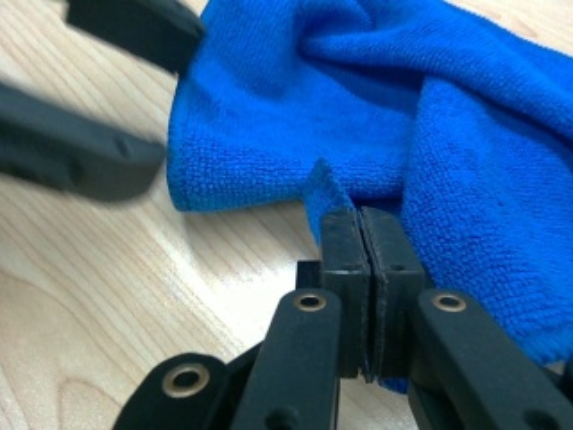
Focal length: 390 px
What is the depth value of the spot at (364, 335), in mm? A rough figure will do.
79 mm
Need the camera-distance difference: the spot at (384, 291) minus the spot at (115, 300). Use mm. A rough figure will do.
-66 mm
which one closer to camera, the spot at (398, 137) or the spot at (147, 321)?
the spot at (147, 321)
